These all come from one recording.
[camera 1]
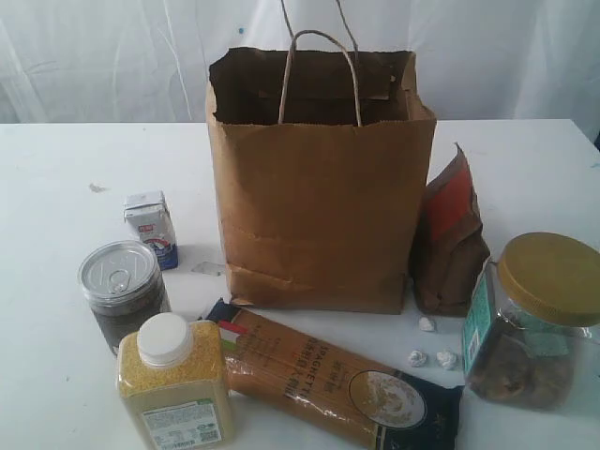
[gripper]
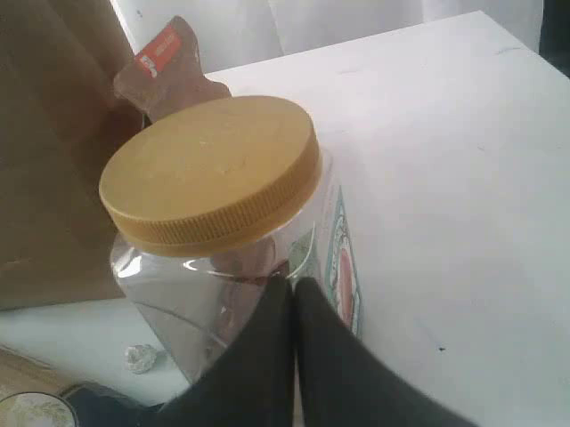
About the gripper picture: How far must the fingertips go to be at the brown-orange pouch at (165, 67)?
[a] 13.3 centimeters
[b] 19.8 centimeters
[b] 19.8 centimeters
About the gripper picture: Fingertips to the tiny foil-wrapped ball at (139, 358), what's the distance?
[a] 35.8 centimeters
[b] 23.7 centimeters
[b] 23.7 centimeters
